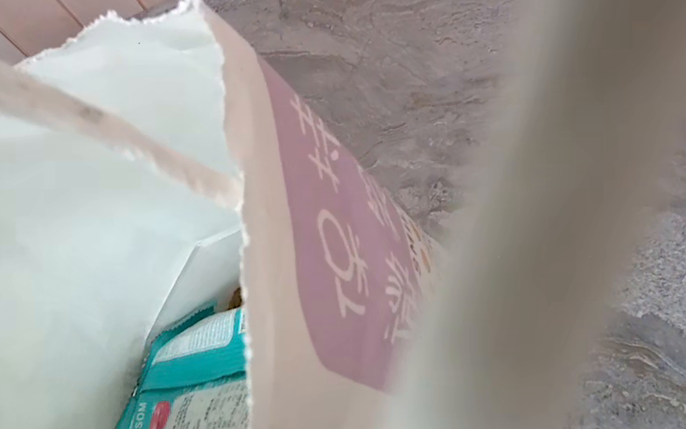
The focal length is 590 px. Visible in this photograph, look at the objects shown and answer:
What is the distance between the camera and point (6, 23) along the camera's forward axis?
0.57 m

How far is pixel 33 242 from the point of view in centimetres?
23.1

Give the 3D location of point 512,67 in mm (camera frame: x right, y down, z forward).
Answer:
(108, -91, 406)

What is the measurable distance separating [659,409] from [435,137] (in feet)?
0.64

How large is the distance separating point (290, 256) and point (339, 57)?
0.39m

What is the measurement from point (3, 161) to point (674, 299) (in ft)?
1.08

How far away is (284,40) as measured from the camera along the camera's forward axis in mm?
498

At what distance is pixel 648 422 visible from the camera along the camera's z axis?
1.047ft

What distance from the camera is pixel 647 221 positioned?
35.6 cm

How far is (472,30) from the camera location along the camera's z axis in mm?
438

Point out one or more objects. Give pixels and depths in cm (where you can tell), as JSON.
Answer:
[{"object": "bag handle cord", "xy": [546, 230]}, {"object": "teal pouch", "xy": [183, 421], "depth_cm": 23.9}]

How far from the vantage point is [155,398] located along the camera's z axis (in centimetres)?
25.6

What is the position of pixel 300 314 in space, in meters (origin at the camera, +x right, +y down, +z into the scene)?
(-0.008, 0.016, 0.103)

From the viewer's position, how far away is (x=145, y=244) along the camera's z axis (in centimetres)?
25.7
